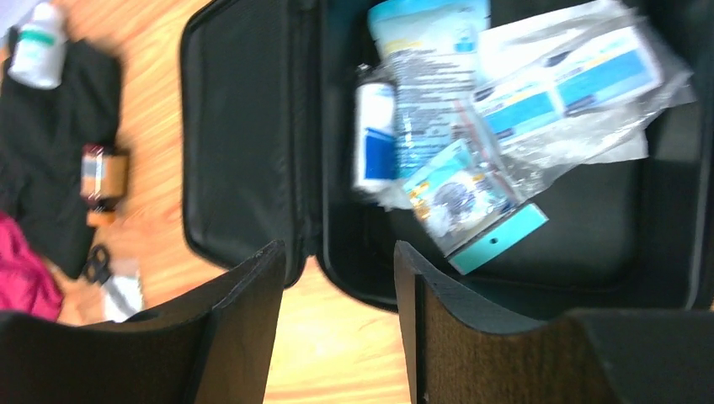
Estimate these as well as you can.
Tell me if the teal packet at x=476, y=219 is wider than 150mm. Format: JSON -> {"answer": false}
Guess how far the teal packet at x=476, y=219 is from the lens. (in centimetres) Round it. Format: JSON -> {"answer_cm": 27}
